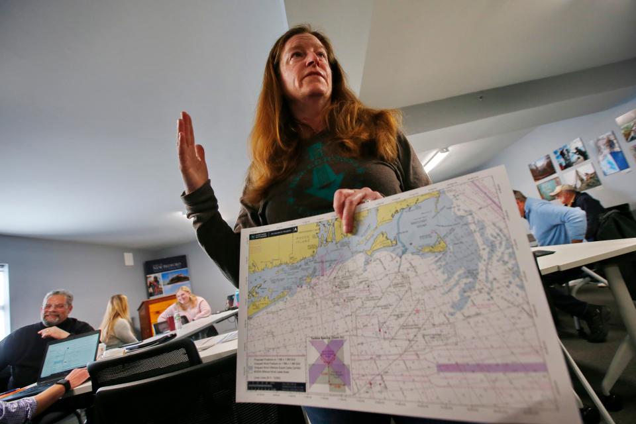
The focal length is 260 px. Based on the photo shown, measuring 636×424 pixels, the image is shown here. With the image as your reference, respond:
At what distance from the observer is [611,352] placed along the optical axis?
2.06 metres

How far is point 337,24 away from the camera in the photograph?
2.06 m

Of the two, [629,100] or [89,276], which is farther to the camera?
[89,276]

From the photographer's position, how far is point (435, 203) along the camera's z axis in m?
0.47

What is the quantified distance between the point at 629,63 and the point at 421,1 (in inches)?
152

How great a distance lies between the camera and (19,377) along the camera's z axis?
2566mm

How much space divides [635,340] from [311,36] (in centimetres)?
215

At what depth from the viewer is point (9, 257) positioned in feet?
14.9

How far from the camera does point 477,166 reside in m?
7.55

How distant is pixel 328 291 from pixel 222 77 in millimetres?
2489

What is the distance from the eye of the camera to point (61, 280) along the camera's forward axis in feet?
17.3

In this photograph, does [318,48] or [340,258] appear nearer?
[340,258]

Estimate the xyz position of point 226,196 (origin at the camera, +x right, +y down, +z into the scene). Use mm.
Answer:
(-1884, -320, 5254)

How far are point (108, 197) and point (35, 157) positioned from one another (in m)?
1.31

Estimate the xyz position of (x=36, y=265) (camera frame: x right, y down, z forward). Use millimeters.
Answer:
(-5383, 1033, 4898)

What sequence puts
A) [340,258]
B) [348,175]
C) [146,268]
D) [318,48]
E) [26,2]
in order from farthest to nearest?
[146,268], [26,2], [318,48], [348,175], [340,258]

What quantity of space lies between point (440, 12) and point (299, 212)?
8.50ft

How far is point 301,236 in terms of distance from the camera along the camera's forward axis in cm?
57

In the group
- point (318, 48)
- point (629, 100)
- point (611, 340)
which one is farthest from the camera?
point (629, 100)

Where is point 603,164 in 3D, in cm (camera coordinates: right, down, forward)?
(496, -82, 444)

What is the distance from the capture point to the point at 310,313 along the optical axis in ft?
1.69

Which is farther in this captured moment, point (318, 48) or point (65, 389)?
point (65, 389)

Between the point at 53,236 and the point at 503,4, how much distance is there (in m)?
7.86
